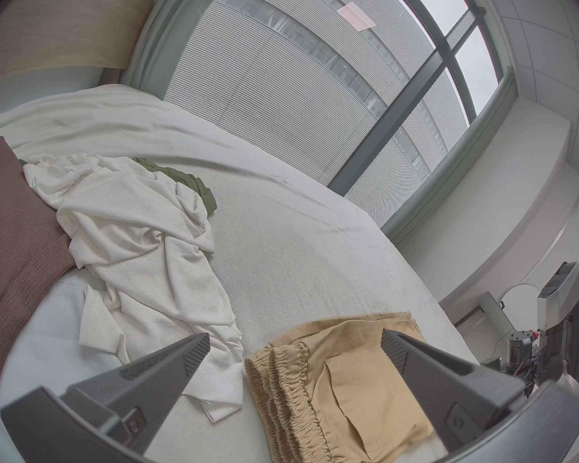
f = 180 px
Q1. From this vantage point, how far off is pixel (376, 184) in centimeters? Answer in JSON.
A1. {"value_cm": 147.0}

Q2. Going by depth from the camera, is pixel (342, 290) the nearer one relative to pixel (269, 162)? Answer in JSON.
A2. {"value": true}

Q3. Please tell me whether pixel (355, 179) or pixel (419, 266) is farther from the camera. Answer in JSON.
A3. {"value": "pixel (419, 266)"}

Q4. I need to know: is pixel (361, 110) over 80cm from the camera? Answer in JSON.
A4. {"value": true}

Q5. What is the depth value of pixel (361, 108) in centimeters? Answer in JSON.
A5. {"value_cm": 115.0}

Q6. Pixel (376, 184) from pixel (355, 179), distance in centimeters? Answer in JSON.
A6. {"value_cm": 24.5}

